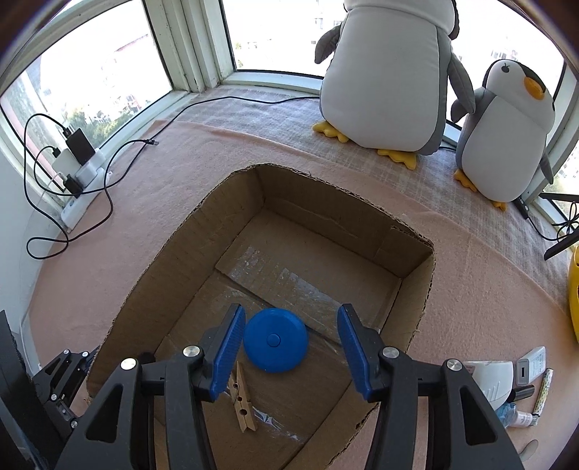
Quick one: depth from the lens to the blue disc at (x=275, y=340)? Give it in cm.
Approximately 15.6cm.
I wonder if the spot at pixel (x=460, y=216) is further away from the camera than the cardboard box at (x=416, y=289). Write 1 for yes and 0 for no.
1
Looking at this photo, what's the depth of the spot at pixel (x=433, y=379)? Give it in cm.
About 6.1cm.
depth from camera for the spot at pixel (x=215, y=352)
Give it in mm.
The depth is 76mm.
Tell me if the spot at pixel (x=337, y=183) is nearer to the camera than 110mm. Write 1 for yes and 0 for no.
0
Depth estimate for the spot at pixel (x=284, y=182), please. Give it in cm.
The camera is 18.2cm from the spot at pixel (x=284, y=182).
